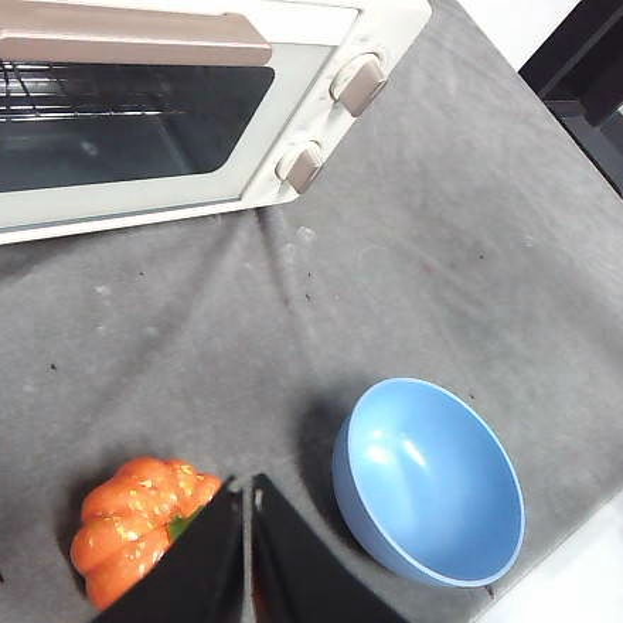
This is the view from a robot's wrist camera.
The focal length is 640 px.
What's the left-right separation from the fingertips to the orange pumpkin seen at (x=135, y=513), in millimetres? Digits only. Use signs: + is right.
-58
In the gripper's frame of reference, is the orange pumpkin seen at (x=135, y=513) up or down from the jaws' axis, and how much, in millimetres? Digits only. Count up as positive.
-124
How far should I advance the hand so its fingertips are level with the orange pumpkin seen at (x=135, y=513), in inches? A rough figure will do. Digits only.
7
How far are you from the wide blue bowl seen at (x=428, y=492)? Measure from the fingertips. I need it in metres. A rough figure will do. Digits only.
0.38
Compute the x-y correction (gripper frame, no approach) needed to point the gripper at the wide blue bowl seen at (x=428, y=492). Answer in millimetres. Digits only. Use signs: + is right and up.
(129, -195)
